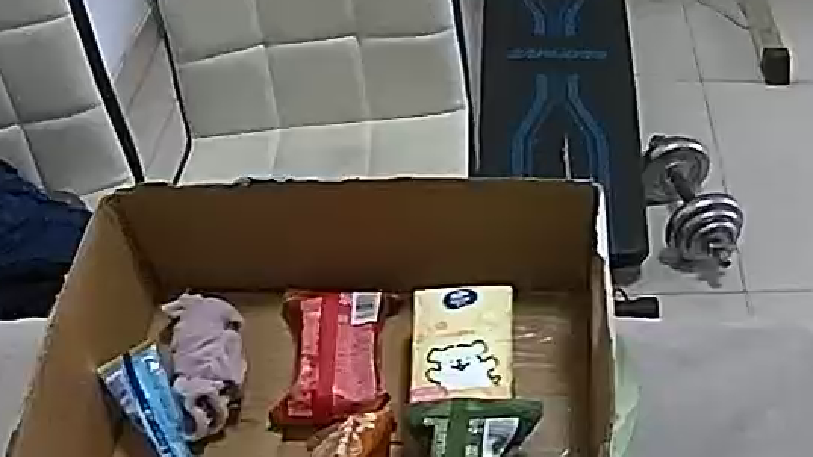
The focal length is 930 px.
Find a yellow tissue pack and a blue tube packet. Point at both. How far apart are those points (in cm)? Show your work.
Yellow tissue pack: pixel (462, 344), depth ≈ 53.1 cm
Blue tube packet: pixel (179, 453), depth ≈ 50.1 cm
Difference in the image plane ≈ 17.2 cm
Depth difference = 53.1 − 50.1 = 3.0 cm
Straight-line distance = √(difference in the image plane² + depth difference²) = √(17.2² + 3.0²) = 17.5 cm
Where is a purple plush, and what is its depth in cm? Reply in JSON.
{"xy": [205, 362], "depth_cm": 53.6}
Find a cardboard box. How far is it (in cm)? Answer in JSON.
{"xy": [58, 400], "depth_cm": 48.4}
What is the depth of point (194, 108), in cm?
114.4
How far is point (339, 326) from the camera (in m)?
0.566
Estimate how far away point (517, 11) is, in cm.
169.8
